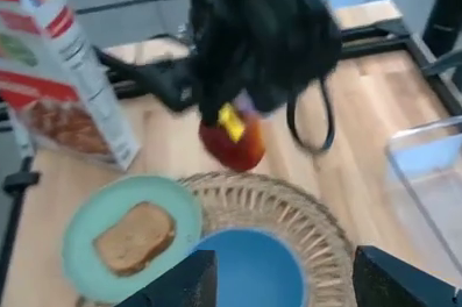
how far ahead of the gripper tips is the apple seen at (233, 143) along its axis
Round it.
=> 33 centimetres.
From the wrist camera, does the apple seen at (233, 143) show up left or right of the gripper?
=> Left.
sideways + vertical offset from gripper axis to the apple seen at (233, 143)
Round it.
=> Left: 4 centimetres, down: 4 centimetres.
